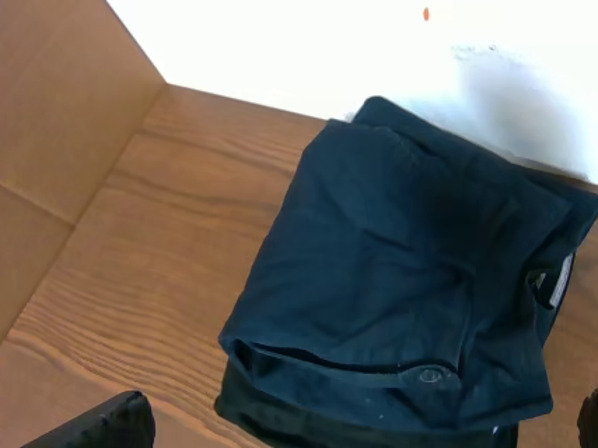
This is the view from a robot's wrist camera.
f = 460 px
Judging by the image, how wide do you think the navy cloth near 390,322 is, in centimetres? 24.3 cm, roughly.
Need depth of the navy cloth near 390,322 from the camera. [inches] Its depth is about 13.5 in.
